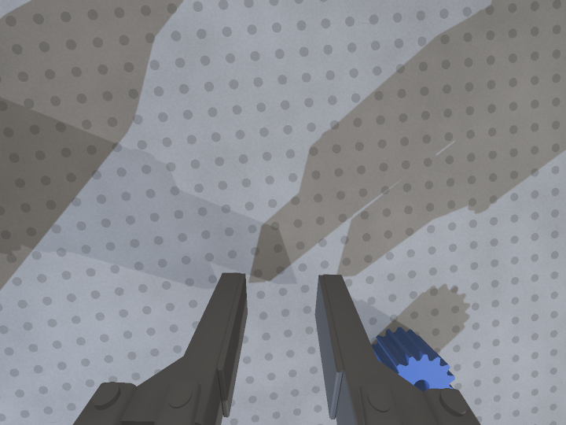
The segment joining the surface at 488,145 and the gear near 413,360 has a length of 4 in.
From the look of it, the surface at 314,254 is 4 in from the camera.
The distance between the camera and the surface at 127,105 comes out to 4 in.
